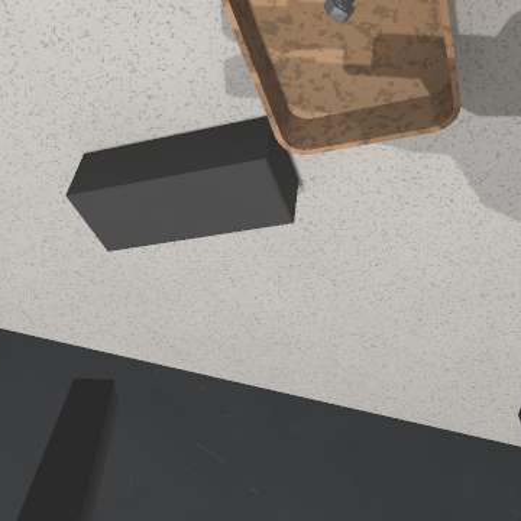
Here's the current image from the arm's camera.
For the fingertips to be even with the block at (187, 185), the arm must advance 6 inches.
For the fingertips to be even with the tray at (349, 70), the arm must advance 7 inches.
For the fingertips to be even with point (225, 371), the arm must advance 9 inches.
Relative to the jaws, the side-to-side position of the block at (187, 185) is 2 inches to the left.
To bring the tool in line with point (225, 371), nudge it left.
